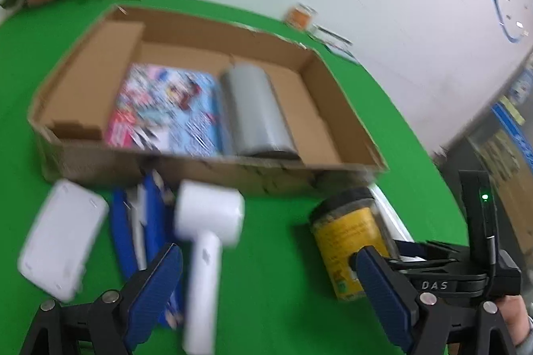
How far is it from the cardboard box at column 72, row 107 over to the grey cylinder at column 256, row 131? Use centimeters. Number only. 19.5
What's the distance from my viewpoint to the grey cylinder at column 256, row 131? Use centimeters. Number only. 24.1
How wide should I open the fingers to get around the grey cylinder at column 256, row 131? Use centimeters. Number only. 7.0
At what distance from the camera does the cardboard box at column 72, row 107 appear? Use centimeters. Number only. 18.2
